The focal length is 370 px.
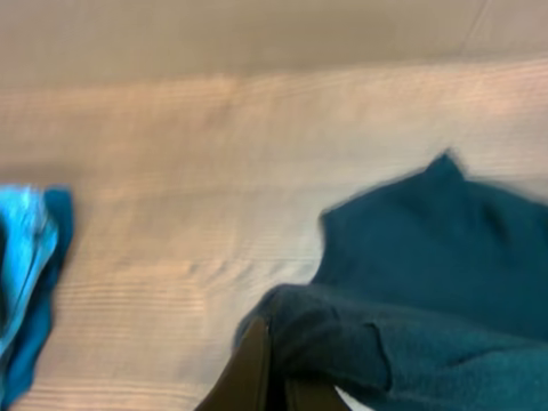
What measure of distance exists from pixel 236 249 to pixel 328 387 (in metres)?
0.350

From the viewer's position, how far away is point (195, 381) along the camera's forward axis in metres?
0.364

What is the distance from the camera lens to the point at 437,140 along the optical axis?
42.1 centimetres

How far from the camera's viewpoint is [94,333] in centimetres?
39.4

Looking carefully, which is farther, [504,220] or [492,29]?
[492,29]

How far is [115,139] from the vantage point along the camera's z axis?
480 mm

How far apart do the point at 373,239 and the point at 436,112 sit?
177 mm

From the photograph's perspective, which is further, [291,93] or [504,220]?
[291,93]

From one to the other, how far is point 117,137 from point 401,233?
368 mm

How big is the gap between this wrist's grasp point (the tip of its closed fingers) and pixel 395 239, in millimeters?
312

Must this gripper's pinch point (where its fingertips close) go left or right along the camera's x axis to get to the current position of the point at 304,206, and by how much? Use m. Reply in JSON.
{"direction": "right", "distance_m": 0.034}

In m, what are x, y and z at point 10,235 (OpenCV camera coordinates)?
(-0.251, 0.029, 0.354)

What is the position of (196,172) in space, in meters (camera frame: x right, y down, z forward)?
(-0.092, -0.039, 0.447)

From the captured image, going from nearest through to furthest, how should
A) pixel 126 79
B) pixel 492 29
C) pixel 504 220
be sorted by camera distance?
pixel 504 220 < pixel 492 29 < pixel 126 79

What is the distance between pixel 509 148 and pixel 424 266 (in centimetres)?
17.2

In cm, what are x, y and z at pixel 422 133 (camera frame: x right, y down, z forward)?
(17.3, -8.4, 42.7)

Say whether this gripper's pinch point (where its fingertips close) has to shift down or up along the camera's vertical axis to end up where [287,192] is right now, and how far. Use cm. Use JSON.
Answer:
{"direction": "up", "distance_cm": 4.9}

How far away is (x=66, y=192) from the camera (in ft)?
1.477

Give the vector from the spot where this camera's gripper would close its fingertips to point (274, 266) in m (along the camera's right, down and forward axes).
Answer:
(0.001, 0.031, 0.299)

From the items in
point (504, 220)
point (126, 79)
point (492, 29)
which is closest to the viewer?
point (504, 220)

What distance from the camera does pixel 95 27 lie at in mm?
432

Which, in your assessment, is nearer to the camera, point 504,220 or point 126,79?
point 504,220

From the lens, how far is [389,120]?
0.438 metres

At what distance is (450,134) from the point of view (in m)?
0.422

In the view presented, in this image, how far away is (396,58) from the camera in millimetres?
465

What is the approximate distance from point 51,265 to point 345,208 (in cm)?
32.4

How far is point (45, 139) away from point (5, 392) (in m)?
0.305
